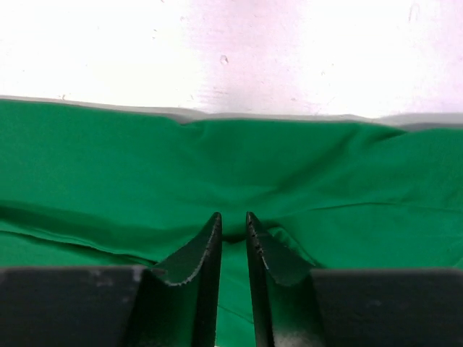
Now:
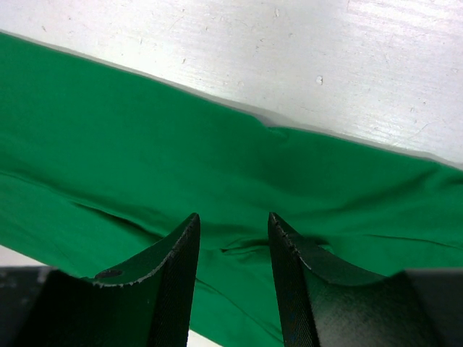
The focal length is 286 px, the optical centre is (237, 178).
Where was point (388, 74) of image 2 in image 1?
[289, 41]
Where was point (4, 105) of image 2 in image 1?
out of view
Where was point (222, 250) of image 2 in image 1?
hidden
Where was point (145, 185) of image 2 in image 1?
[85, 201]
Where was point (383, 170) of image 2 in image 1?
[311, 140]
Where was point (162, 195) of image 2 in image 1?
[105, 208]
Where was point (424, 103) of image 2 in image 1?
[332, 65]
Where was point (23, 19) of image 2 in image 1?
out of view
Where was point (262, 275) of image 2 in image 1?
[225, 269]
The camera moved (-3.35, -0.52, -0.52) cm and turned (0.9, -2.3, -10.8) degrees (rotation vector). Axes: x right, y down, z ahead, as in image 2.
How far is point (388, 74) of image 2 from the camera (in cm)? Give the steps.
In image 1: (289, 41)
Lens distortion: small
Without the rotation = (289, 41) rotated by (-0.9, 2.3, 10.8) degrees = (325, 58)
Parallax in x = 325 − 388 = -63 px
Pixels from centre = 325 − 237 = 88 px
Depth = (focal length × move right − pixels from centre × move ahead) / parallax = (286 × (-3.35) − 88 × (-0.52)) / (-63) = (-958.1 − (-45.76)) / (-63) = -912.34 / (-63) = 14.5 cm
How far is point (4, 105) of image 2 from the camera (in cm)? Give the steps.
In image 1: out of view, so can't triangulate
Estimated depth ≈ 20.3 cm
